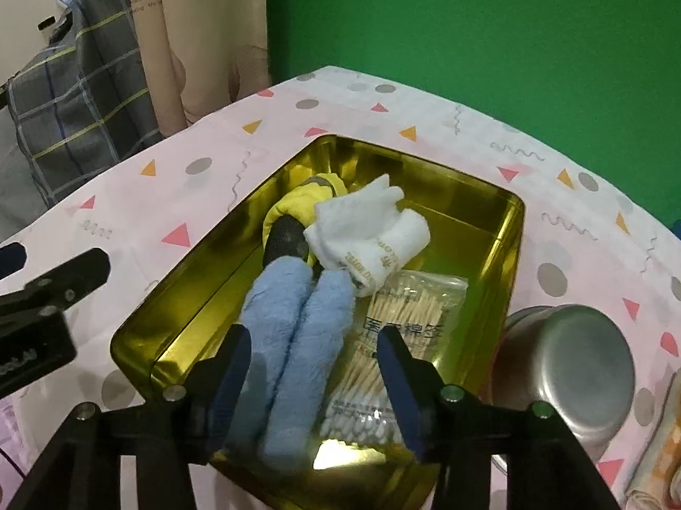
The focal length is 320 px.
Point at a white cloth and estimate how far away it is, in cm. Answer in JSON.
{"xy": [359, 231], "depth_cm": 19.3}
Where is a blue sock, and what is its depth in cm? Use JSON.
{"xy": [324, 322], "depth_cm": 14.7}
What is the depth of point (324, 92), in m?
0.426
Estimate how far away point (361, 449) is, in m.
0.142
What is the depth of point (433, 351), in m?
0.163
